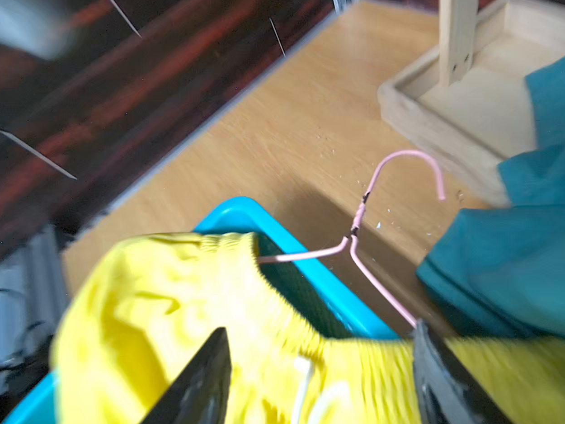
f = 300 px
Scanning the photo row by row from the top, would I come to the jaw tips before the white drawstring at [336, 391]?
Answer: yes
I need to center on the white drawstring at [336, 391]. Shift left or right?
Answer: right
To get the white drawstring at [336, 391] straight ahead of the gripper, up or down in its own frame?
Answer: down
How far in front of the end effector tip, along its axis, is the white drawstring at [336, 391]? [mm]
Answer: 37 mm
